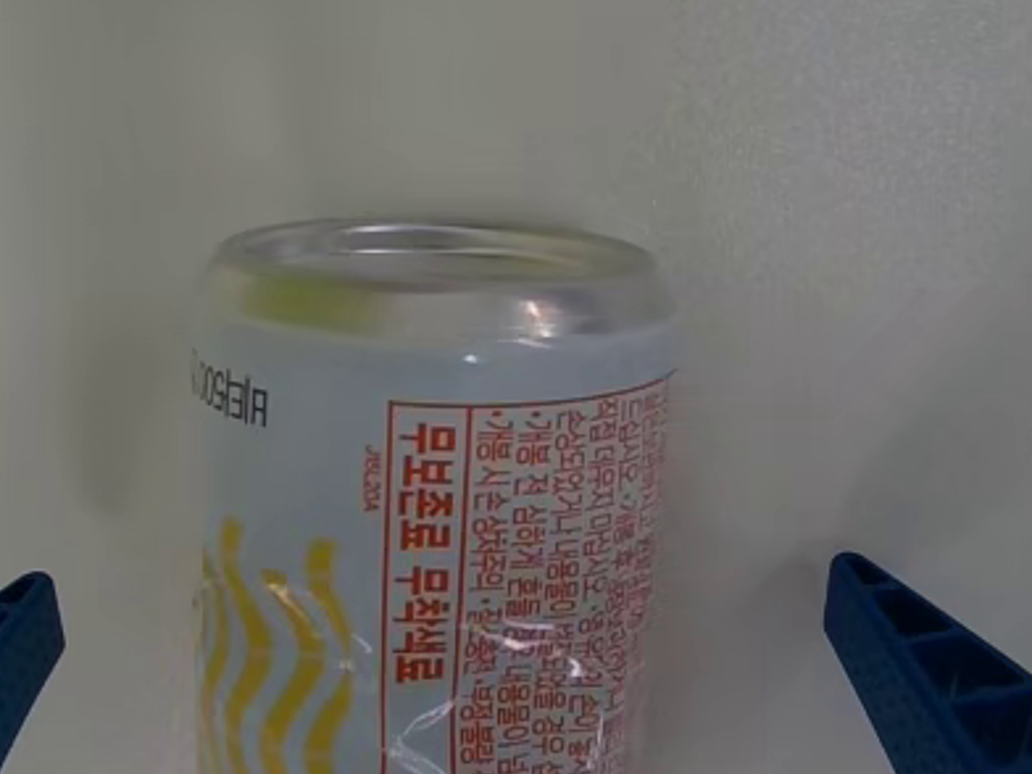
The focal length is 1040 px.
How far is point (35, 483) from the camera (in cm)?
15.0
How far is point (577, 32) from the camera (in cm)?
13.1
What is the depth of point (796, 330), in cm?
13.4
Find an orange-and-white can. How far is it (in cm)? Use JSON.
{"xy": [435, 691], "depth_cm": 9.8}
